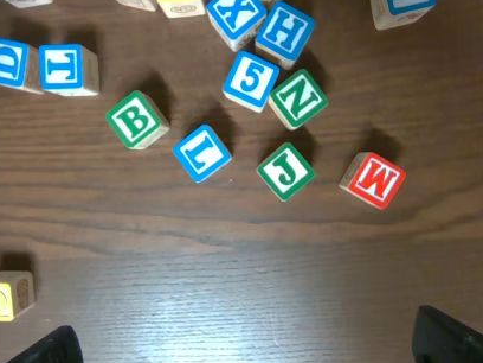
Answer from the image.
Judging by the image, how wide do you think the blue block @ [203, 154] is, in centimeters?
My estimate is 3.1 centimeters.
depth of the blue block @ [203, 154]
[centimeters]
Roughly 26.7 centimeters.
